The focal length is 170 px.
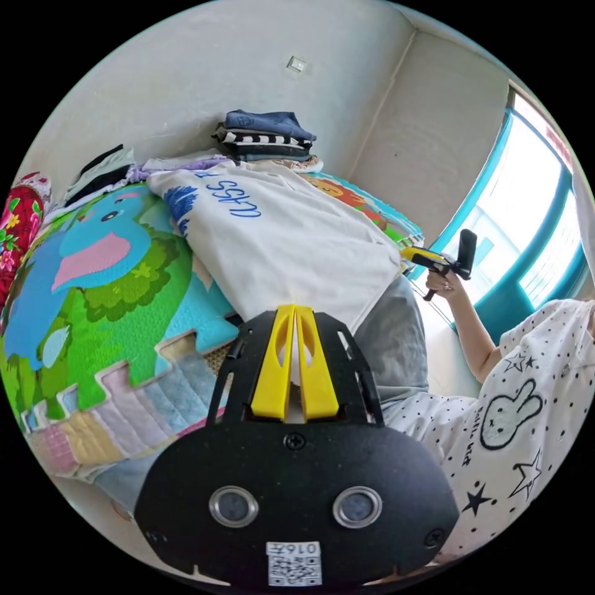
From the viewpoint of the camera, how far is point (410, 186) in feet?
4.57

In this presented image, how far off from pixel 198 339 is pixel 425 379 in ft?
1.97

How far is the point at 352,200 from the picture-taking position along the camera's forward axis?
0.65m

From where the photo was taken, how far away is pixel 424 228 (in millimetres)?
1500

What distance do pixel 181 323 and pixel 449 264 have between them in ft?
1.65

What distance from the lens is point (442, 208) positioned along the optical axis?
126.9cm

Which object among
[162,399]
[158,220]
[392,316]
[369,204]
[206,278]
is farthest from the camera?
[369,204]

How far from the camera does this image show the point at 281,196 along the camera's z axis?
0.32 meters

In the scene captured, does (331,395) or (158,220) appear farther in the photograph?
(158,220)

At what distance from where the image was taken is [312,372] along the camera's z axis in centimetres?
7.4

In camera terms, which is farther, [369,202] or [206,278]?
[369,202]

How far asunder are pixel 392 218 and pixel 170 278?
2.739ft

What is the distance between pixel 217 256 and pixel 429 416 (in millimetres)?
460

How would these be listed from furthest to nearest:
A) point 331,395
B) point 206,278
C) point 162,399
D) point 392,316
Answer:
point 392,316 → point 206,278 → point 162,399 → point 331,395

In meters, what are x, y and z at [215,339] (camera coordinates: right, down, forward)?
(-0.098, 0.042, 0.185)

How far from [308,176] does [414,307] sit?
829 millimetres

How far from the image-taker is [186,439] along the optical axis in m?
0.04

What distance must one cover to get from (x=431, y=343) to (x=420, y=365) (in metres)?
1.42

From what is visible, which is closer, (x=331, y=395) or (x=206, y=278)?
(x=331, y=395)

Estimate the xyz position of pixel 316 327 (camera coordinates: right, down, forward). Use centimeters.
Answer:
(0.9, 1.3, 9.8)

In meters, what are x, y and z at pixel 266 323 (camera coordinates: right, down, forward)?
(-0.020, 0.012, 0.102)

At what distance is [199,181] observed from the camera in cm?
26.4

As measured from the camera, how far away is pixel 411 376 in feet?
1.39
